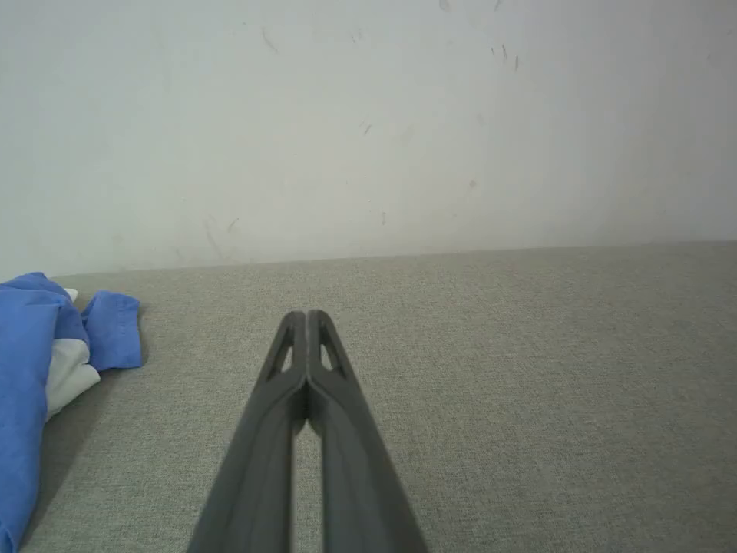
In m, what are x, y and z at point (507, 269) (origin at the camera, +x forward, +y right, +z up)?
(0.433, 0.148, 0.007)

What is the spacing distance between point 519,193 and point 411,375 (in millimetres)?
398

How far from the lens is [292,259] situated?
0.589m

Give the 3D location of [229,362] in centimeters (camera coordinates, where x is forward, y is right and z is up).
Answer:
(28.7, -10.9, -6.8)

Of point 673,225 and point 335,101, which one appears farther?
point 673,225

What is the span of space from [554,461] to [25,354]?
32.6 cm

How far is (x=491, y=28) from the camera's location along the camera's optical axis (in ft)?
1.476

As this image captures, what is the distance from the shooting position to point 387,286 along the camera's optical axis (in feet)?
1.296

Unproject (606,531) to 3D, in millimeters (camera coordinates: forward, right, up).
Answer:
(211, 124, -133)

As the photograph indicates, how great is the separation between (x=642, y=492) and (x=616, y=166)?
0.490 m

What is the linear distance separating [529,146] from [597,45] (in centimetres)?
13.5

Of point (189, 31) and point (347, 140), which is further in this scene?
point (347, 140)

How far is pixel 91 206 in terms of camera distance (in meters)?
0.494

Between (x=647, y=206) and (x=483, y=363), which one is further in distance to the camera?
(x=647, y=206)

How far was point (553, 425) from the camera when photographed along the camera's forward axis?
258 mm

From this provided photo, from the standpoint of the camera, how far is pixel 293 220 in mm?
553

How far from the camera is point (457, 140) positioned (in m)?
0.522

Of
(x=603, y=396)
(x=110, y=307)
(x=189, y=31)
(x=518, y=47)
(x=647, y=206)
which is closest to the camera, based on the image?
(x=603, y=396)

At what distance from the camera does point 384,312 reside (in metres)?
0.353

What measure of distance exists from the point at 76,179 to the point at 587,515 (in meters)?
0.632

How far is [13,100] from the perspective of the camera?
402mm

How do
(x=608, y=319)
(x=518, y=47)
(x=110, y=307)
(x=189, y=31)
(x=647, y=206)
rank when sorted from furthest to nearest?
(x=647, y=206), (x=518, y=47), (x=189, y=31), (x=608, y=319), (x=110, y=307)

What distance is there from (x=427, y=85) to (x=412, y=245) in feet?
0.749
